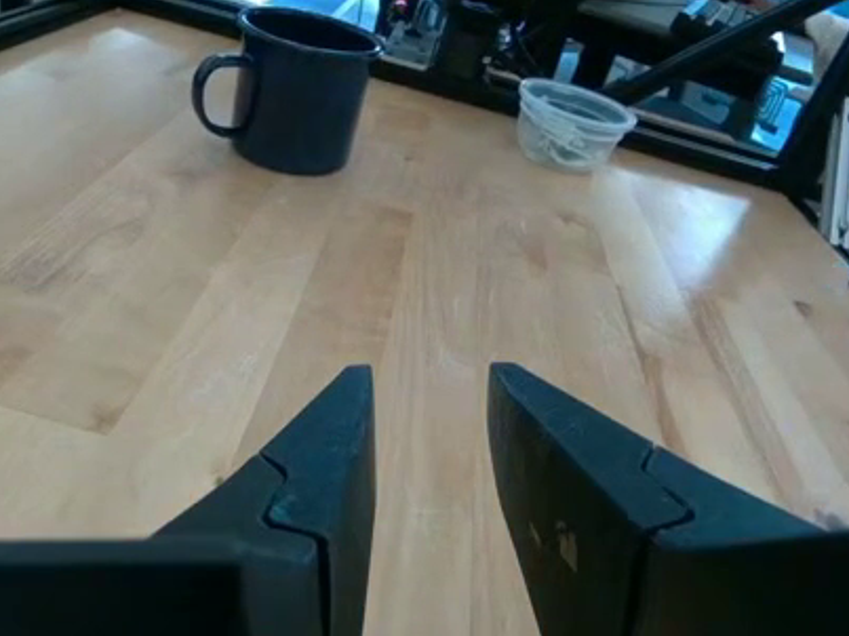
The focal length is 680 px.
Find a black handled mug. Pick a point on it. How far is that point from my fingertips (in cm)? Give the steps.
Where the fingertips would meet: pixel (427, 386), depth: about 11.0 cm
Black handled mug: pixel (304, 57), depth: about 43.1 cm
Forward = object depth - fingertip depth = 43.1 - 11.0 = 32.1 cm
Right of the fingertips: about -4.8 cm
Down from the fingertips: about -15.1 cm
Distance = sqrt(forward^2 + right^2 + down^2) = sqrt(32.1^2 + (-4.8)^2 + (-15.1)^2) = 35.8 cm
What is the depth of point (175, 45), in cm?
66.0
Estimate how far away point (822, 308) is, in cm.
49.4
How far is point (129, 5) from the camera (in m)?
0.728
